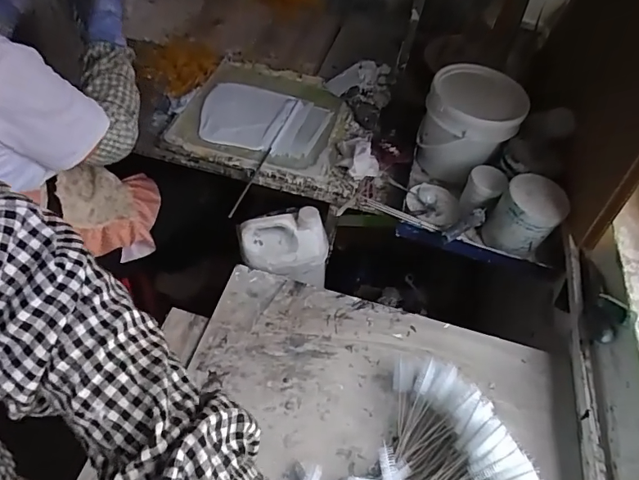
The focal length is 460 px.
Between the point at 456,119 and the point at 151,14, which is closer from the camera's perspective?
the point at 456,119

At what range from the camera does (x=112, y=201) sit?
0.927 m

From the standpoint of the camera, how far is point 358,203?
94.3cm

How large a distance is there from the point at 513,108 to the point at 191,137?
0.644 metres

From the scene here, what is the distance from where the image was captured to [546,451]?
66.2 centimetres

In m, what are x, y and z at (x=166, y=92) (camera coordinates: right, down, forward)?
(-0.356, -0.342, 1.070)

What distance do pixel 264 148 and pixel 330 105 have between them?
0.740 feet

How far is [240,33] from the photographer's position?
4.558 feet

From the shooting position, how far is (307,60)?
1560 mm

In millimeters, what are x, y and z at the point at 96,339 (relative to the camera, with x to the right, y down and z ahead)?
(-140, 62, 288)

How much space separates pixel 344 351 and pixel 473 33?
35.29 inches

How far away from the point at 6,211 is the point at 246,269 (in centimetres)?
52.9

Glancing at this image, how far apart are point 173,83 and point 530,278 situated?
0.901 meters

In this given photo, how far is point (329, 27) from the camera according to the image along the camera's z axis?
1.511 metres

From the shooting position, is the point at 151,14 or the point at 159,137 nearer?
the point at 159,137

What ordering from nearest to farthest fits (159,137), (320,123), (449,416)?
1. (449,416)
2. (159,137)
3. (320,123)

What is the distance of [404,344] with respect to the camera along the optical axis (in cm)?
74.5

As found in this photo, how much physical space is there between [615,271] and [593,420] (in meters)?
0.222

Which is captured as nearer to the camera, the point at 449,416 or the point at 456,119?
the point at 449,416

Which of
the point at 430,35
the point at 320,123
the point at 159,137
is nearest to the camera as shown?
the point at 159,137

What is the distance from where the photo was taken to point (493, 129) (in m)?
0.841

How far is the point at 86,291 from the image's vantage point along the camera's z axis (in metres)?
0.305

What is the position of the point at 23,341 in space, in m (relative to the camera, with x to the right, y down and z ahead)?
(-0.178, 0.061, 0.277)
